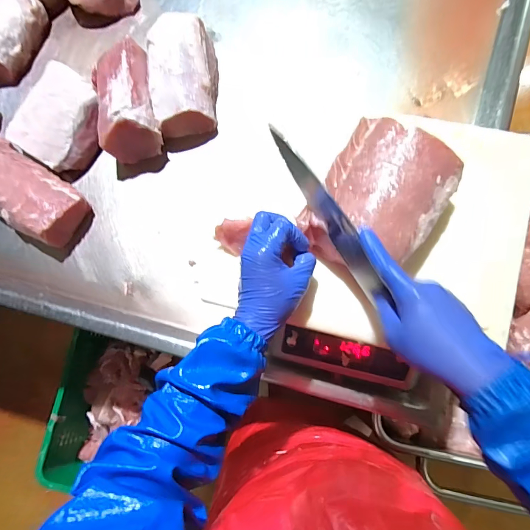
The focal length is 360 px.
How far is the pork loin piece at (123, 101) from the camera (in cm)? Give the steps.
Edge pixels: (112, 46), (135, 165)
True span ≈ 20.3 cm
Apparent span = √((135 − 112)² + (165 − 46)²) = 121 px
Depth = focal length × true span ÷ apparent span = 360 × 20.3 ÷ 121 = 60.4 cm
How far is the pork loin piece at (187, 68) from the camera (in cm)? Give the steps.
Edge pixels: (177, 11), (183, 138)
True span ≈ 21.5 cm
Apparent span = √((183 − 177)² + (138 − 11)²) = 127 px
Depth = focal length × true span ÷ apparent span = 360 × 21.5 ÷ 127 = 60.9 cm
